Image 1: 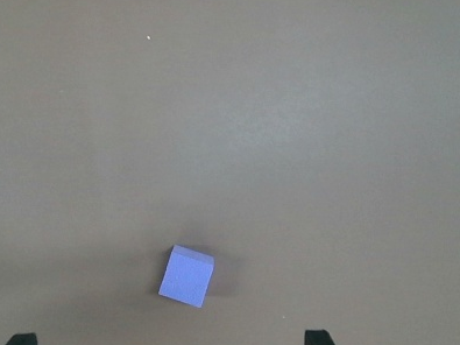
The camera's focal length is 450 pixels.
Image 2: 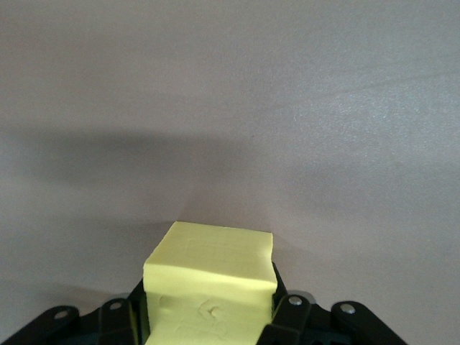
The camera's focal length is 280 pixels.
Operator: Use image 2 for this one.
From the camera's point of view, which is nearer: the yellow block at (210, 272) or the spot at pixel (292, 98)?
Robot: The yellow block at (210, 272) is the nearer one.
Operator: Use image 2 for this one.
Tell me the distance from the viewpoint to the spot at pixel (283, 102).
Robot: The camera is 16.4 cm from the spot at pixel (283, 102).
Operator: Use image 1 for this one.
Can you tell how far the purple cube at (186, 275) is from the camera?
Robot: It's roughly 59.5 cm from the lens.
